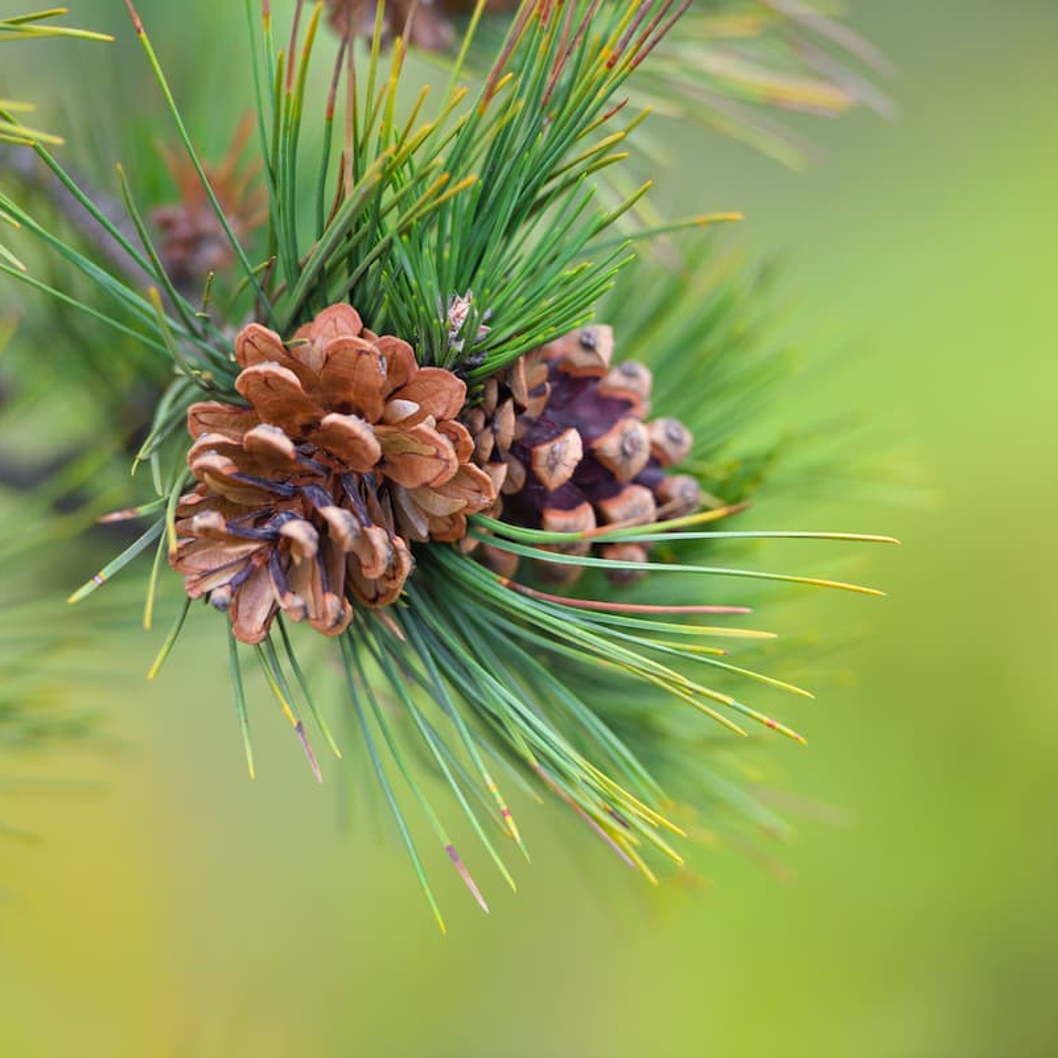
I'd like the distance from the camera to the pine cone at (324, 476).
25.3 cm

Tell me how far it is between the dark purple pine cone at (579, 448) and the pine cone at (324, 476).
4.0 cm

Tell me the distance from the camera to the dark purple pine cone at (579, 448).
26.2 cm

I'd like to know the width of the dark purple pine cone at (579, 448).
4.1 cm

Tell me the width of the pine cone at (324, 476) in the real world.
4.7 cm

